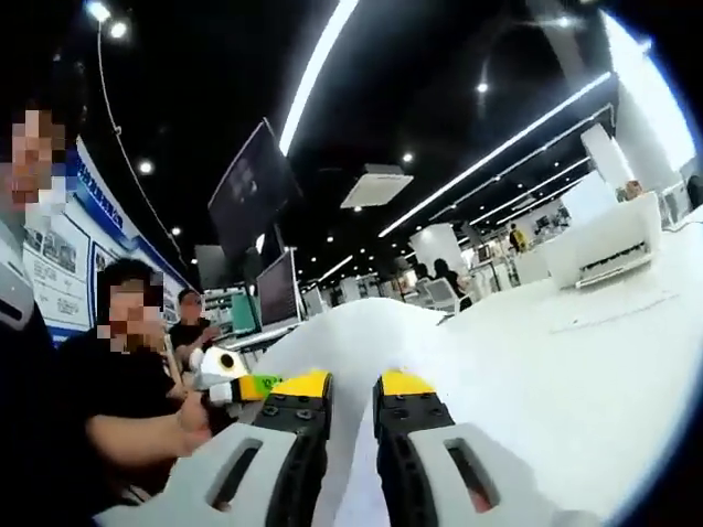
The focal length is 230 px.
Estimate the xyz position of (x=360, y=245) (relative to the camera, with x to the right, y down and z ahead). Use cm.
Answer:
(20.4, -42.3, 538.7)

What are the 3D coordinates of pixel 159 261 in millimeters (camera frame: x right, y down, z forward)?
(-3201, -42, 2902)

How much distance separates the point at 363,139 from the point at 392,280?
9.993 ft

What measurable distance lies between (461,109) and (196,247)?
3.471m

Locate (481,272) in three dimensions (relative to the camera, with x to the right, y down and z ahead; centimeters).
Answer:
(206.2, 14.3, 327.6)

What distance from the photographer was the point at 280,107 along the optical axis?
6.262 feet

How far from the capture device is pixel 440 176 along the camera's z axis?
13.350 feet

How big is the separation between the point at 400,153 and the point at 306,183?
4.904 ft

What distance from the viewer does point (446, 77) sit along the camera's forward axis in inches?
74.50

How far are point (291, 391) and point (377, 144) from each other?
3320mm

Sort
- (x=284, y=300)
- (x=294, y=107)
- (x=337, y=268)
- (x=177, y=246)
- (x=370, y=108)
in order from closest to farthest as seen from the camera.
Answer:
(x=284, y=300) → (x=294, y=107) → (x=370, y=108) → (x=177, y=246) → (x=337, y=268)

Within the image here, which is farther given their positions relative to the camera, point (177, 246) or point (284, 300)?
point (177, 246)

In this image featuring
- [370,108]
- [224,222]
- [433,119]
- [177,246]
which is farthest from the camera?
[177,246]

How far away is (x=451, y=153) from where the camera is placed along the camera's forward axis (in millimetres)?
3417

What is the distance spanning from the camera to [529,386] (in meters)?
0.179

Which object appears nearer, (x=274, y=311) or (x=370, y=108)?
(x=274, y=311)

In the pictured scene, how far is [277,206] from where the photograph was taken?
0.735 metres

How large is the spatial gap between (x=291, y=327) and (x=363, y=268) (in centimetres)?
464.5

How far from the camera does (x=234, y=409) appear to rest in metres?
0.211

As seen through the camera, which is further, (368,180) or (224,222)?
(368,180)

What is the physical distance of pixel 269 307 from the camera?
0.862m

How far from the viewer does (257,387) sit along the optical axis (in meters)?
0.200

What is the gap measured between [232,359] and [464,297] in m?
2.939
